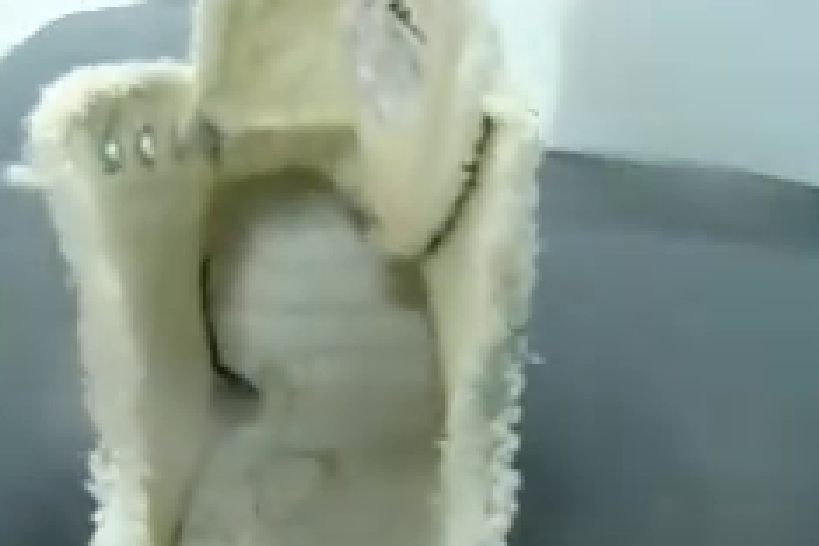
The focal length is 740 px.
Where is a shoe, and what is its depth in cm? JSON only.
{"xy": [302, 428], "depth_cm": 18.4}
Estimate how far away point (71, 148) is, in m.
0.123
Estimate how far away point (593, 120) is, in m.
0.383
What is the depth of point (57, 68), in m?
0.469
